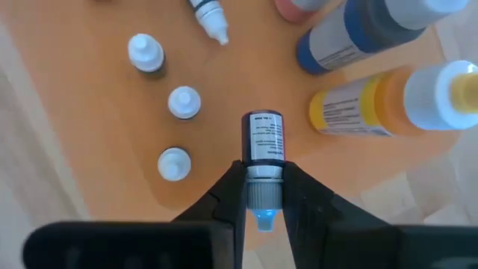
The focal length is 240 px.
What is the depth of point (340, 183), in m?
0.19
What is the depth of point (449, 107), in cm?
9.3
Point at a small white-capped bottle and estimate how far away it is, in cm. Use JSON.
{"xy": [184, 98], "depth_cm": 12.8}
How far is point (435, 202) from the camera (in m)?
0.21
